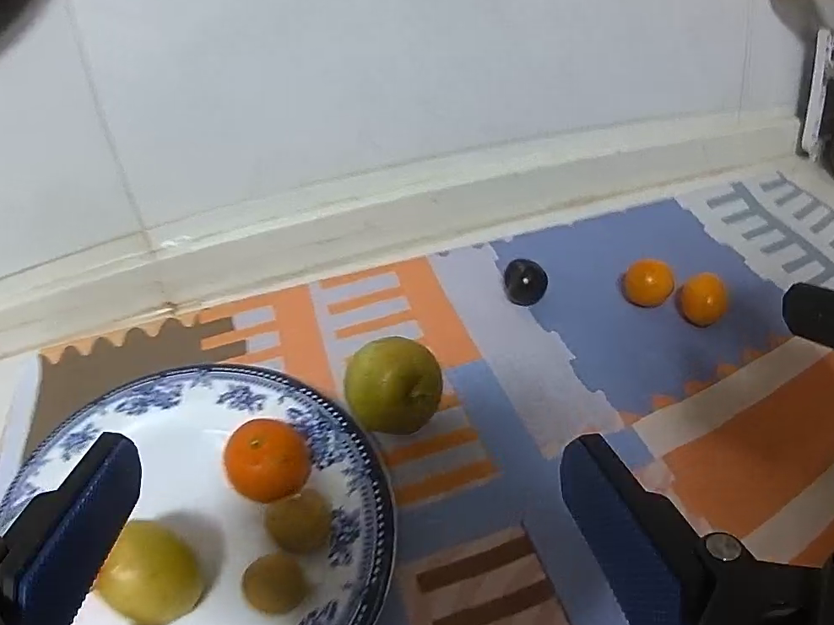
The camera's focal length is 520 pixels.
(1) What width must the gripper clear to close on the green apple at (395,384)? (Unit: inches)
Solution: about 1.9 inches
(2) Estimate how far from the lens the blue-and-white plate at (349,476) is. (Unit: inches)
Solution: about 9.1 inches
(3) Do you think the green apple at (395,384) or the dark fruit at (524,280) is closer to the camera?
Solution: the green apple
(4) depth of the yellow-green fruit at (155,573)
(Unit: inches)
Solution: about 6.8 inches
